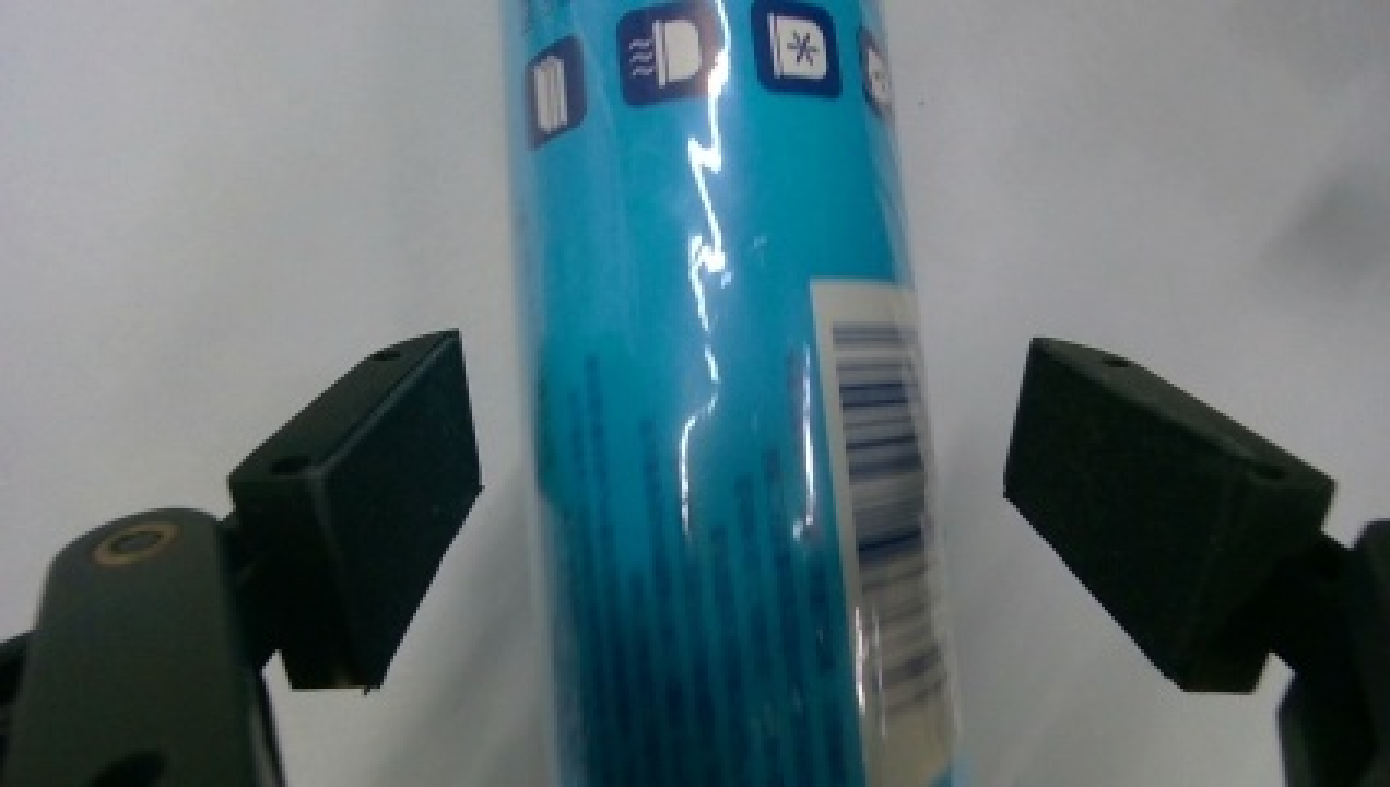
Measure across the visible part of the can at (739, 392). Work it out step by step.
Real size ≈ 5.0 cm
Edge pixels: (531, 410), (920, 377)
Size in pixels = √((920 - 531)² + (410 - 377)²) = 390 px
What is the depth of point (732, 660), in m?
0.08
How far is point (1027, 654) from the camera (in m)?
0.14
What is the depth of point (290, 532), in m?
0.07
